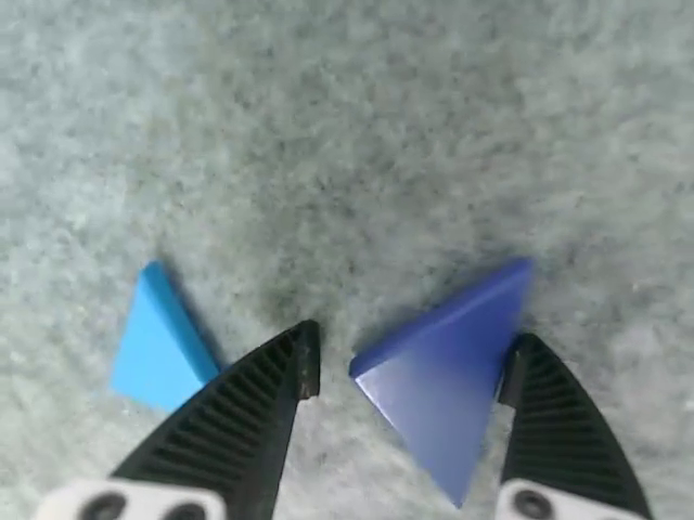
Prompt: How far away does the light blue triangle at 157,346 sit from the point where this was shot (cm)? Use a full sentence.
Response: The z-distance from the camera to the light blue triangle at 157,346 is 11.2 centimetres.

Prompt: How far off is the dark blue triangle at 445,401 from whoever took this picture (cm)? Use a full sentence.
Response: From the lens, the dark blue triangle at 445,401 is about 11.2 centimetres away.

Prompt: Check whether the distance from the camera to the spot at 522,273 is below 20 centimetres.
Response: Yes

Prompt: Along the viewing direction, how far away is the spot at 445,159 (cm)? Use a full sentence.
Response: Along the camera's viewing axis, the spot at 445,159 is 9.6 centimetres out.

Prompt: Work out how far the light blue triangle at 157,346 is from the spot at 569,39. Measure in cm. Use a full sentence.
Response: Between the light blue triangle at 157,346 and the spot at 569,39, the distance is 10.3 centimetres.

Prompt: Which is closest to the camera between the spot at 426,129 and the spot at 348,371? Use a full sentence.
Response: Checking the spot at 426,129 against the spot at 348,371, the one with less depth is the spot at 426,129.

Prompt: The dark blue triangle at 445,401 to the spot at 348,371, how far (cm)? Use a full sentence.
Response: The distance from the dark blue triangle at 445,401 to the spot at 348,371 is 2.3 centimetres.

Prompt: Is the gap between the camera and the spot at 672,250 smaller than 20 centimetres?
Response: Yes

